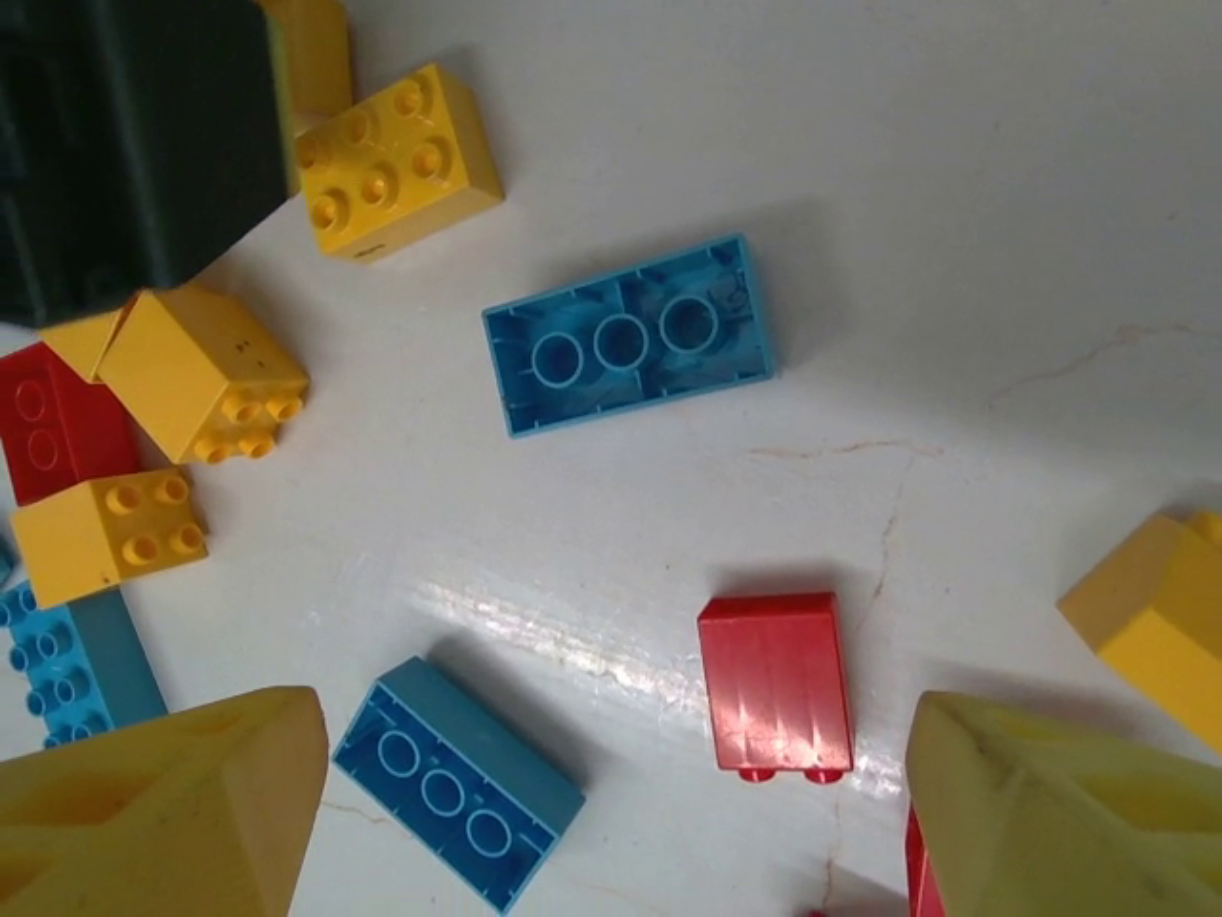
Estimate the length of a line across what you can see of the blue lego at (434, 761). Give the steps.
Real span: about 6.4 cm
Edges: (362, 701), (547, 855)
Span in the image = sqrt((547 - 362)^2 + (855 - 701)^2) = 241 px
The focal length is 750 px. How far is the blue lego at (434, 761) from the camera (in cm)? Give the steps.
Distance = focal length * real span / span in the image = 750 * 6.4 / 241 = 19.9 cm
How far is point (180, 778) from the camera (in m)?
0.07
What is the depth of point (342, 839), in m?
0.24
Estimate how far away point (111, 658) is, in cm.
25.1
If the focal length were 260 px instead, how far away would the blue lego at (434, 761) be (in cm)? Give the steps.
Distance = focal length * real span / span in the image = 260 * 6.4 / 241 = 6.9 cm
